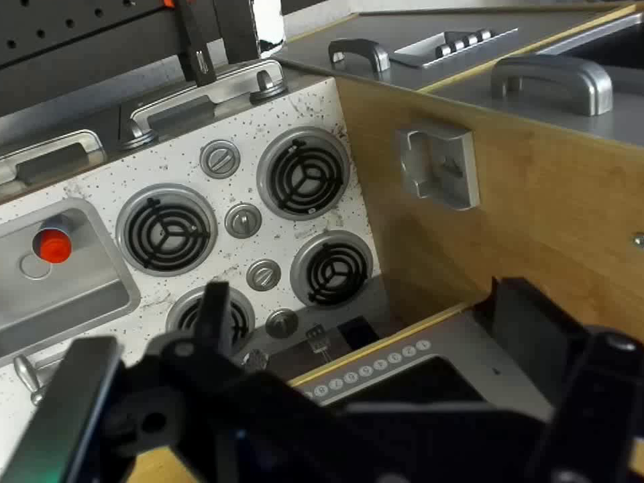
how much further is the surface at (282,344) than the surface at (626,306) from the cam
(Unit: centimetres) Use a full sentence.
Taking the surface at (626,306) as the reference, the surface at (282,344) is farther away by 43.7 centimetres.
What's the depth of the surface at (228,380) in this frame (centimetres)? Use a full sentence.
The depth at the surface at (228,380) is 9.7 centimetres.
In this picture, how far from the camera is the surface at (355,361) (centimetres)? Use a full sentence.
The surface at (355,361) appears at a camera distance of 52.0 centimetres.
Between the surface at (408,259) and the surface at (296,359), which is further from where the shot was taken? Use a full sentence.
Between the surface at (408,259) and the surface at (296,359), the one that lies farther from the camera is the surface at (296,359).
